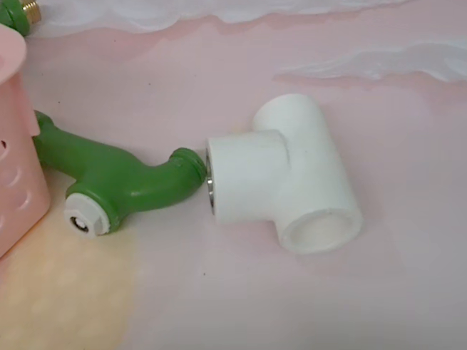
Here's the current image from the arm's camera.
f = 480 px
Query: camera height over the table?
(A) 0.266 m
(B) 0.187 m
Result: (B) 0.187 m
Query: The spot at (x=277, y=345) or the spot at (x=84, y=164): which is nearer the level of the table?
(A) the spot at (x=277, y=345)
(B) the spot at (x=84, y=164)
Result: (A) the spot at (x=277, y=345)
